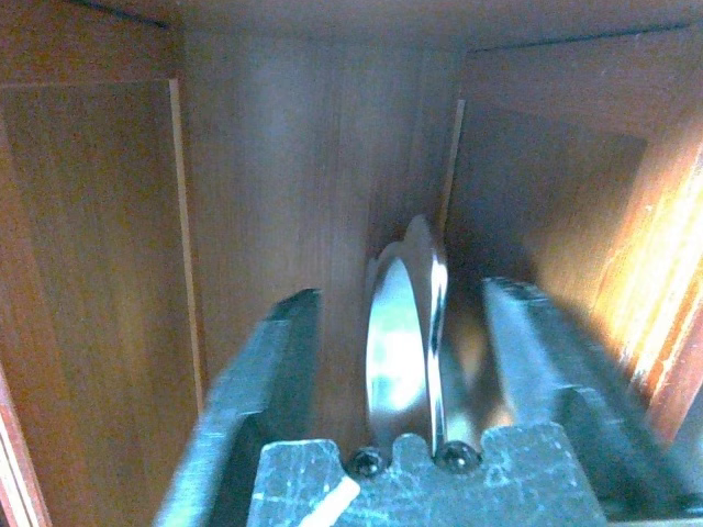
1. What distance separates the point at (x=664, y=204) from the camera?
8.9 cm
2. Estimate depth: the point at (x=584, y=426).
7.2 cm
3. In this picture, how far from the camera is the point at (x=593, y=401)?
7.2 cm
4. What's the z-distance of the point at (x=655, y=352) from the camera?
8.5 cm
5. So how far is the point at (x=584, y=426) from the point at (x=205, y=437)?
6.3 cm
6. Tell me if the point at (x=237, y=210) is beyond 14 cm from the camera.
Yes
